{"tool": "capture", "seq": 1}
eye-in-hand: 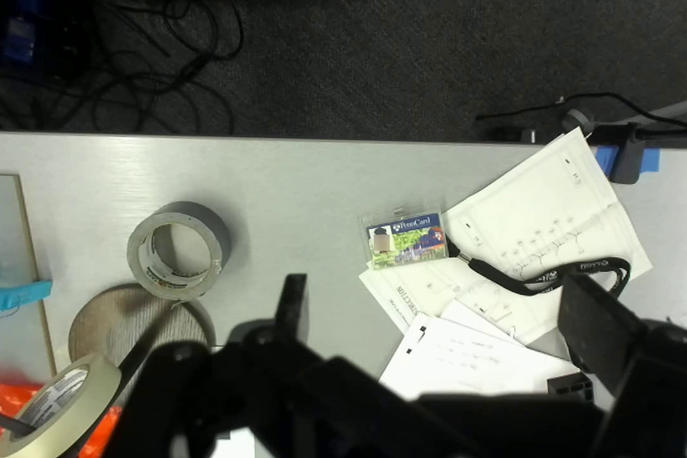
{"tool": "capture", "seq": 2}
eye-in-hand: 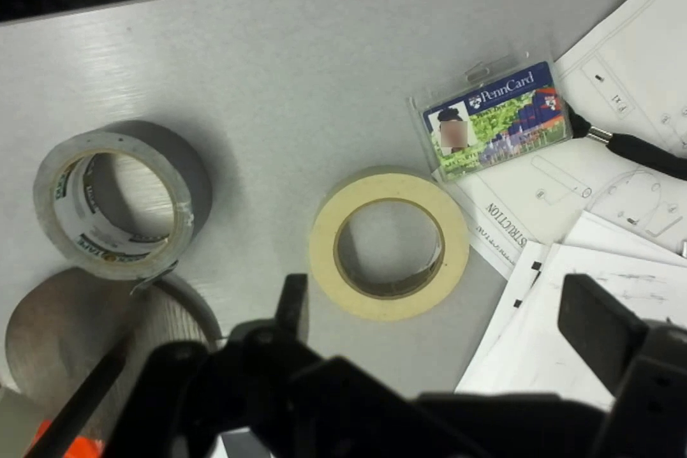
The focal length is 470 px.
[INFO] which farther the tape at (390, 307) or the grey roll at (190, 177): tape
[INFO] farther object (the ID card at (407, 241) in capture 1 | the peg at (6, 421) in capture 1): ID card
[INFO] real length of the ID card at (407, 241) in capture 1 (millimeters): 88
